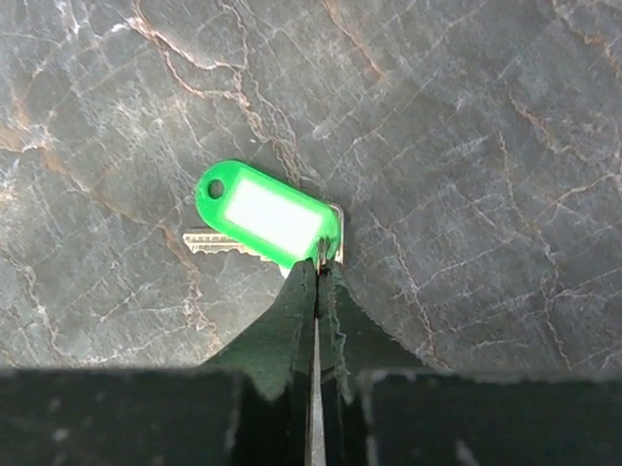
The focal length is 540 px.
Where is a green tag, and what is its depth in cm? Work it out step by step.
Pixel: (254, 209)
Endpoints: (198, 183), (336, 250)
Span in pixels = √((336 - 198)² + (250 - 183)²) = 153 px
True span ≈ 4.7 cm
Depth = focal length · true span / span in pixels = 540 · 4.7 / 153 = 16.6 cm
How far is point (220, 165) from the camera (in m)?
0.165
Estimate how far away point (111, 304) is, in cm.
17.8
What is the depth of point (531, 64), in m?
0.152
